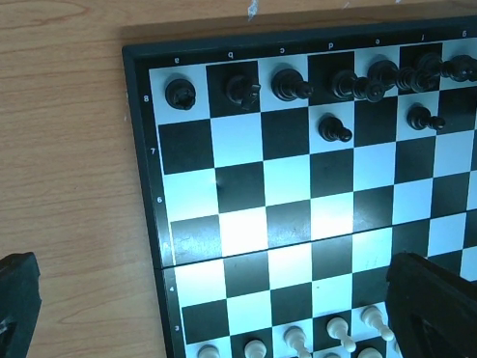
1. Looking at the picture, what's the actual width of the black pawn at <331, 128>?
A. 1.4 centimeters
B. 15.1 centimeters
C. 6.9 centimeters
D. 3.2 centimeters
A
